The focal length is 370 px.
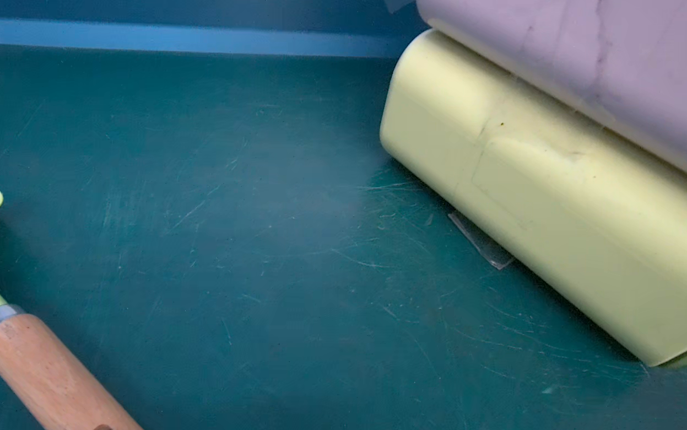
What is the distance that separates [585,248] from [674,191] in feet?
0.114

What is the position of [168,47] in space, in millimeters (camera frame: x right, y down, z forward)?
(-171, -149, 361)

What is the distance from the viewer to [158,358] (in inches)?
6.05

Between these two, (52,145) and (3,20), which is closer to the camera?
(52,145)

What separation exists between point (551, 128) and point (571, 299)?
79 millimetres

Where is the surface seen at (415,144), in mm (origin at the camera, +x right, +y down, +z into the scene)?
(41, -37, 237)

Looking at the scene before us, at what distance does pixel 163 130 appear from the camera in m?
0.266

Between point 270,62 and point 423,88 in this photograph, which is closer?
point 423,88

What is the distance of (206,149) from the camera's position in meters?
0.258

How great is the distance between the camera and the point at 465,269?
0.712 ft

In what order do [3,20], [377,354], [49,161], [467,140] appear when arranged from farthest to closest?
[3,20] → [49,161] → [467,140] → [377,354]

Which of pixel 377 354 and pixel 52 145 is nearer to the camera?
pixel 377 354

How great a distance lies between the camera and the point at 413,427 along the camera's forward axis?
0.504 feet

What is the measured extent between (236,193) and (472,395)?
0.169 m

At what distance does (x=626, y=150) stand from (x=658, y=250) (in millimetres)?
39

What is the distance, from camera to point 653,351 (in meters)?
0.170

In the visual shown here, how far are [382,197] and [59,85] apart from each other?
10.78 inches

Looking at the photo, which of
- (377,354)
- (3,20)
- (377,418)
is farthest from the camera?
(3,20)

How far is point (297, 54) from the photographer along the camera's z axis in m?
0.384

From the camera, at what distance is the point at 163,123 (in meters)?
0.272

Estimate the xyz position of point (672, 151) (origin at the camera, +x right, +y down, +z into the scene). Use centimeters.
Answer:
(11.5, -1.9, 15.0)

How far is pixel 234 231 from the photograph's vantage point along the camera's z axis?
211mm

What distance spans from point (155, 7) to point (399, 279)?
32.1 cm
